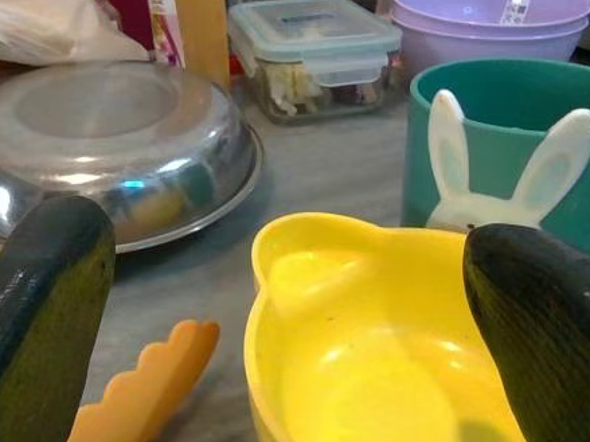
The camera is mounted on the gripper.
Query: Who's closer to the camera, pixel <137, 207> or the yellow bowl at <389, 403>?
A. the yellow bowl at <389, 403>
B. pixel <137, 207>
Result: A. the yellow bowl at <389, 403>
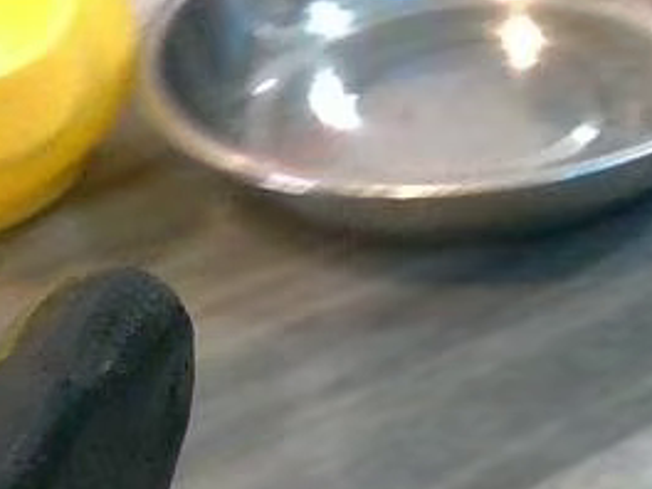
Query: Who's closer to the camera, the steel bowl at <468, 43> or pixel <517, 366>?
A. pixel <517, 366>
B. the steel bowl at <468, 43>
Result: A. pixel <517, 366>
